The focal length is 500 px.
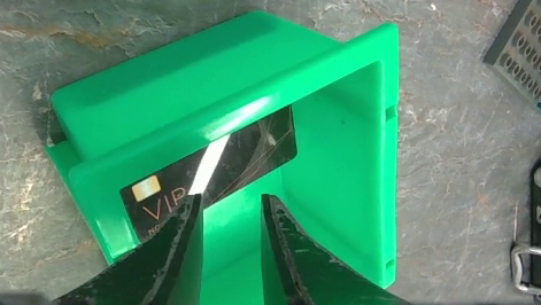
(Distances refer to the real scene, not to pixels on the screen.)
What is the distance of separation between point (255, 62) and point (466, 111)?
24.7 centimetres

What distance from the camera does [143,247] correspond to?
0.101 m

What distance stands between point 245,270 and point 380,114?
0.476 ft

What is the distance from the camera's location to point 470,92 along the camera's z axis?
373 millimetres

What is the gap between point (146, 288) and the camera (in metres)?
0.081

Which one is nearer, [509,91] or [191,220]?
[191,220]

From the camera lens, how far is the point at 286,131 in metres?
0.230

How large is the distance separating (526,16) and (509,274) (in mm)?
358

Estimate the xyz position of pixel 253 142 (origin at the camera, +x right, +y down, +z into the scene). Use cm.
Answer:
(-0.8, -0.4, 21.9)

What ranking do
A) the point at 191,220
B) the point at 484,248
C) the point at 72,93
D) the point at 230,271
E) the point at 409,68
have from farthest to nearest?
the point at 484,248 > the point at 409,68 > the point at 230,271 > the point at 72,93 > the point at 191,220

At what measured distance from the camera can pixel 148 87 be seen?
182 millimetres

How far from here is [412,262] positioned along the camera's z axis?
0.440 m

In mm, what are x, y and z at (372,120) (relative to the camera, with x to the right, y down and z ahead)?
(39, -12, 195)

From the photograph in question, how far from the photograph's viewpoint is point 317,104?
0.221 meters

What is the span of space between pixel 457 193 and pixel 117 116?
0.341m

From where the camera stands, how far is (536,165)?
50.4 cm

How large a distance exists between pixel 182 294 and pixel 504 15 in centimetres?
34.3

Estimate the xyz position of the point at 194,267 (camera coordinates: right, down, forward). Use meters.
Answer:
(-0.017, 0.026, 0.111)

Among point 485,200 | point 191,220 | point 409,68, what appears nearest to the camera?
point 191,220

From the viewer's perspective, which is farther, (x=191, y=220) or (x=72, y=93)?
(x=72, y=93)

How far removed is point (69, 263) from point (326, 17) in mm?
177

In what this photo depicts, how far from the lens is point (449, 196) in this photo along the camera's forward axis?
426mm

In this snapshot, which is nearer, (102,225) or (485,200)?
(102,225)
